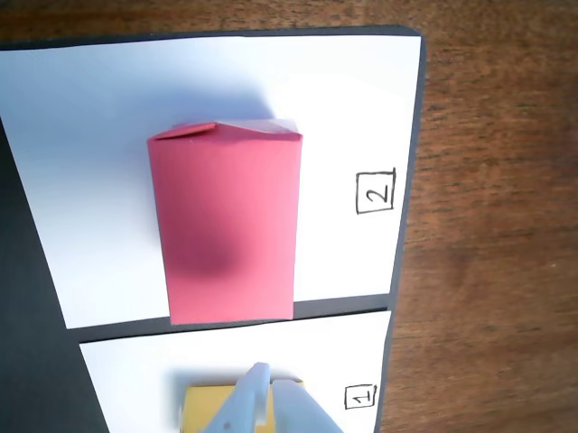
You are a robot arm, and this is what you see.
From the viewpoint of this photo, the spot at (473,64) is 10.7 centimeters away.
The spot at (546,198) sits 12.2 centimeters from the camera.
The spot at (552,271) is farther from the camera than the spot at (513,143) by 2.0 centimeters.
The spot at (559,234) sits 12.8 centimeters from the camera.
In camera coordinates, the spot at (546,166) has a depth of 11.7 centimeters.
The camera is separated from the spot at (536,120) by 11.1 centimeters.
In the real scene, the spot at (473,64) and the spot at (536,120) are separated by 3.1 centimeters, point to point.
